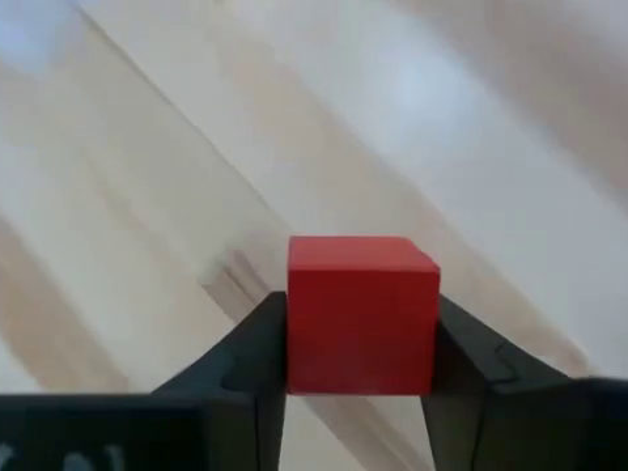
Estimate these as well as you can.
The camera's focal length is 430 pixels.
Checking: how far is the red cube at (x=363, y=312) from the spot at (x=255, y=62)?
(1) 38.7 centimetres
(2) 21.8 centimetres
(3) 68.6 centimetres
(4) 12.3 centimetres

4

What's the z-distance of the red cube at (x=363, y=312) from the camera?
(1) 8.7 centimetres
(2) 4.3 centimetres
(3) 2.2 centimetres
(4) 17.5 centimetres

1

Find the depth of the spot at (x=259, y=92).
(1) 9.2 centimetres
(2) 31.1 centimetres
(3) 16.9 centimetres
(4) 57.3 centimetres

3

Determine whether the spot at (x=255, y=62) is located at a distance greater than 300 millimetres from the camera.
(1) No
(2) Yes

1

